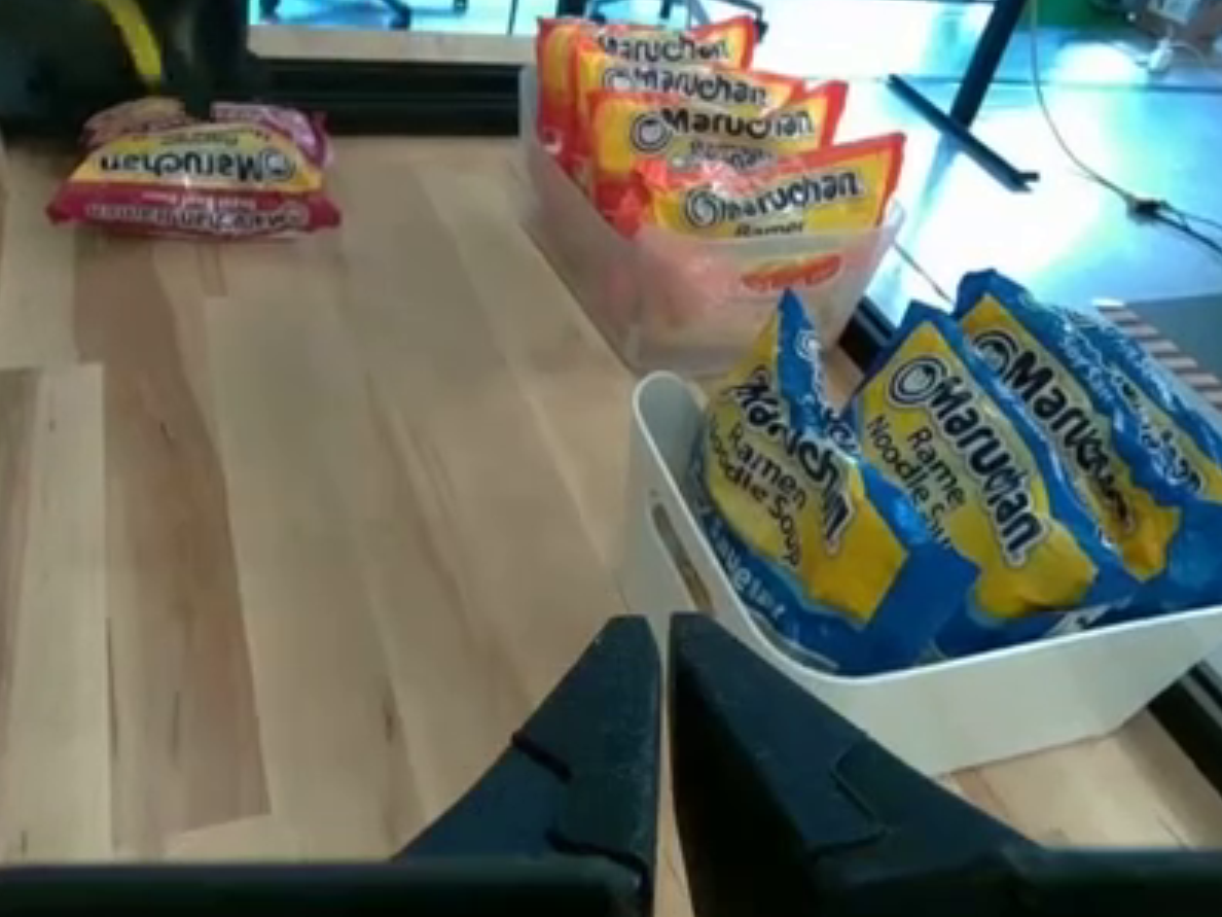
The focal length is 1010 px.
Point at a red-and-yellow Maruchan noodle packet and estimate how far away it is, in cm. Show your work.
Location: (819, 192)
Edge pixels: (618, 212), (897, 180)
Span in the image = √((897 − 618)² + (212 − 180)²) = 281 px
True span ≈ 13.1 cm
Distance = focal length × true span ÷ span in the image = 1010 × 13.1 ÷ 281 = 47.1 cm
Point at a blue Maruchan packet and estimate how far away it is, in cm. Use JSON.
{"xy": [847, 578], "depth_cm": 27.2}
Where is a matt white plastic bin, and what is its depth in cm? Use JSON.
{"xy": [970, 711], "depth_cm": 30.3}
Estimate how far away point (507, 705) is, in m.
0.338
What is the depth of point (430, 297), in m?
0.511
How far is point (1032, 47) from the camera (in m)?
3.836
